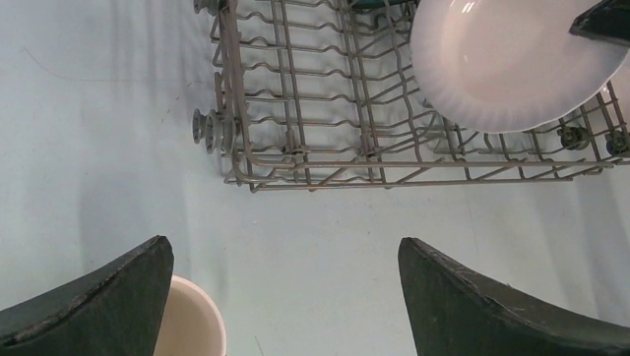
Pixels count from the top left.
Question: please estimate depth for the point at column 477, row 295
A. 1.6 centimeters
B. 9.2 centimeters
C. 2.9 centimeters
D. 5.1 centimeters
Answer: B. 9.2 centimeters

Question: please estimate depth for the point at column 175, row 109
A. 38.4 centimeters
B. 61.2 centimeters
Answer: A. 38.4 centimeters

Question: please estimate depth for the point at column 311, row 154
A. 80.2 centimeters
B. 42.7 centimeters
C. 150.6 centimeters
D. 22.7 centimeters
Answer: B. 42.7 centimeters

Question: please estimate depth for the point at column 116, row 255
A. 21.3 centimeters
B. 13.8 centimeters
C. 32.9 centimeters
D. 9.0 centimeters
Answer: C. 32.9 centimeters

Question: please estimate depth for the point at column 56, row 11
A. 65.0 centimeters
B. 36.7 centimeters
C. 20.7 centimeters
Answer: B. 36.7 centimeters

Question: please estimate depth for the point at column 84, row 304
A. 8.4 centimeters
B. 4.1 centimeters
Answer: A. 8.4 centimeters

